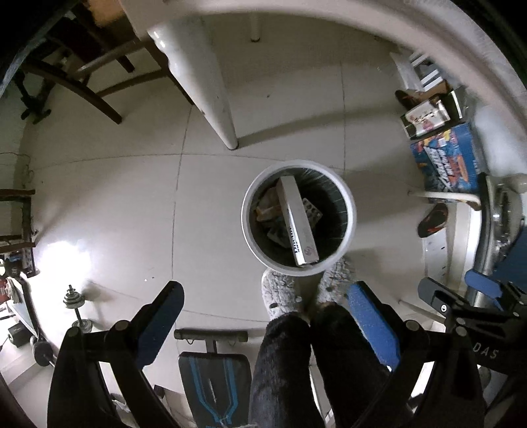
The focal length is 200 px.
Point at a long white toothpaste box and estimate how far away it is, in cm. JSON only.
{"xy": [297, 223], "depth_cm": 41.9}
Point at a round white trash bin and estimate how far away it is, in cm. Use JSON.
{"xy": [321, 184], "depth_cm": 45.6}
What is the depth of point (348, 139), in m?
0.66
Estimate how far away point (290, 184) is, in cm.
44.8
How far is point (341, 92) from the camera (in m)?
0.64
